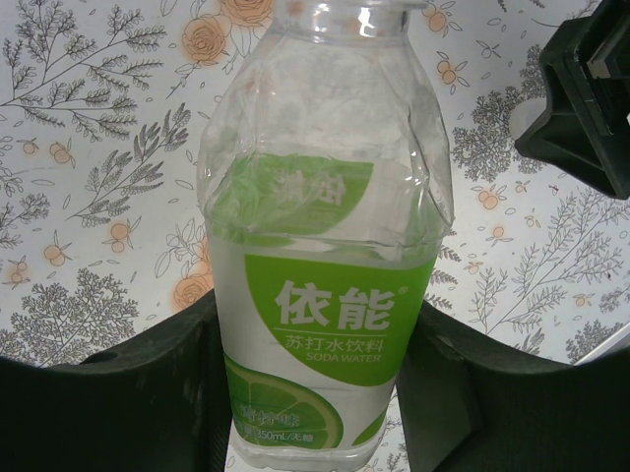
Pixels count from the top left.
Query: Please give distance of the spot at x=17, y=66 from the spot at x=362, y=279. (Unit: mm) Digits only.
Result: 277
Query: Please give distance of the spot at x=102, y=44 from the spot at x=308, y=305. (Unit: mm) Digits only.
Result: 247
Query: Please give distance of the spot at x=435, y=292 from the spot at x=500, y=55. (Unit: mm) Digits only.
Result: 178
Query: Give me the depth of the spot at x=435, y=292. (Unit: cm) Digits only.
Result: 29.7
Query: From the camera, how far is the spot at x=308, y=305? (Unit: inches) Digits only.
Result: 3.4
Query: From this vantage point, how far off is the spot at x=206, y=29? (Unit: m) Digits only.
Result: 0.248
